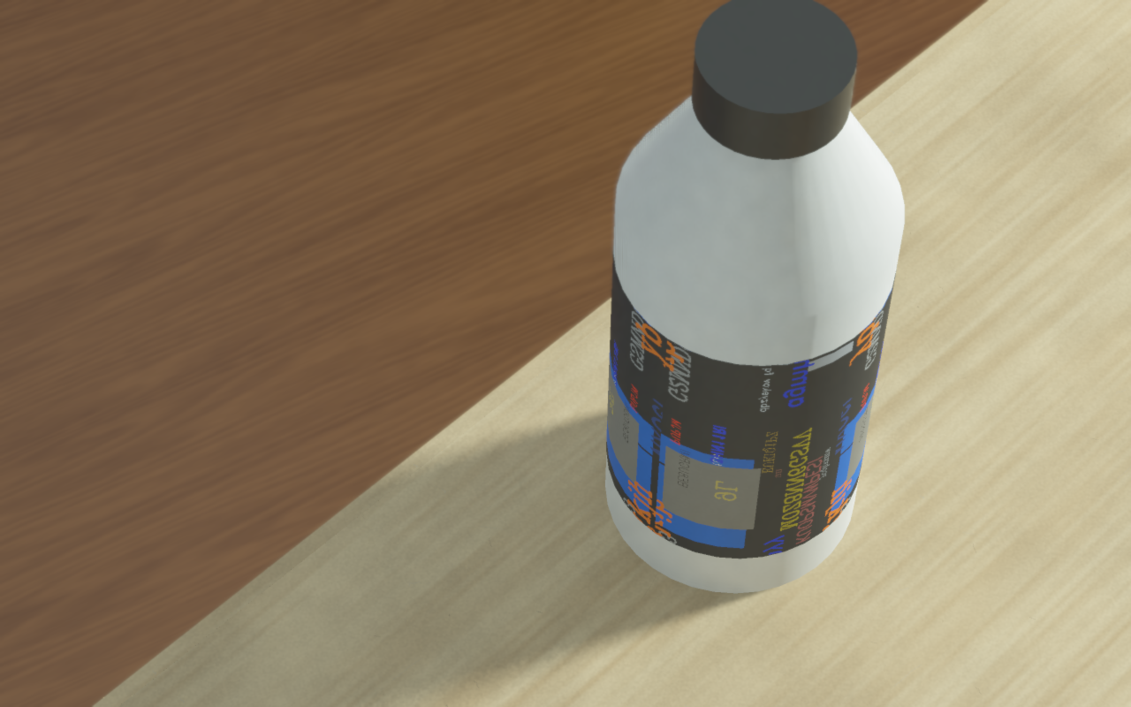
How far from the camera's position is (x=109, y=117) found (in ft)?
7.521

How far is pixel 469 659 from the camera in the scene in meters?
0.577

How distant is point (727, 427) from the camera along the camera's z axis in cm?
53.4

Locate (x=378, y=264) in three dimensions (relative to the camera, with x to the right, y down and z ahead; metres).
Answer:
(-0.156, -0.074, 2.200)

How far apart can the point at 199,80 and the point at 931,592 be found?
1.801 meters

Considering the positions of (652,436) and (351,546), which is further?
(351,546)

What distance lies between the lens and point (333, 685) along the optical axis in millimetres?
573

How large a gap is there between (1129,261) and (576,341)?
5.41 inches

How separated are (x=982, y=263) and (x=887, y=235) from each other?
0.447 ft

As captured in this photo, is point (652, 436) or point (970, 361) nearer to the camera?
point (652, 436)

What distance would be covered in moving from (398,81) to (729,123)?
1856 mm

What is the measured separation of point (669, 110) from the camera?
2.301 metres

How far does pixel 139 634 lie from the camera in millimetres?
1993

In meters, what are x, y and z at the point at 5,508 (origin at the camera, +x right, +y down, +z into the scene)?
(-0.438, 0.121, 2.058)

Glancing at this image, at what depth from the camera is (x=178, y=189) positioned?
2246 millimetres

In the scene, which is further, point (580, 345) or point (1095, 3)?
point (1095, 3)

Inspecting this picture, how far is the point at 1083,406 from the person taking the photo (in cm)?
61.7

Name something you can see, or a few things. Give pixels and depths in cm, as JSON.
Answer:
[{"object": "bottle", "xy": [749, 306], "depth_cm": 50.2}]
